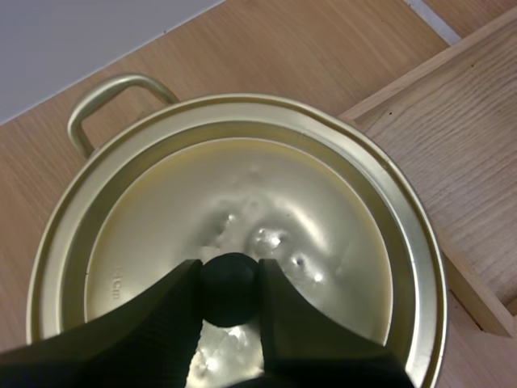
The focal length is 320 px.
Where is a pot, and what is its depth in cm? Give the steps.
Location: (257, 175)
Edges: (58, 205), (438, 248)
Size in pixels = sqrt((438 - 58)^2 + (248 - 205)^2) = 382 px
True size: about 17.1 cm
Distance = focal length * true size / size in pixels = 320 * 17.1 / 382 = 14.3 cm
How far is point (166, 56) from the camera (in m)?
0.253
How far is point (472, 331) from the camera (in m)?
0.192
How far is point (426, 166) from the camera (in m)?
0.212
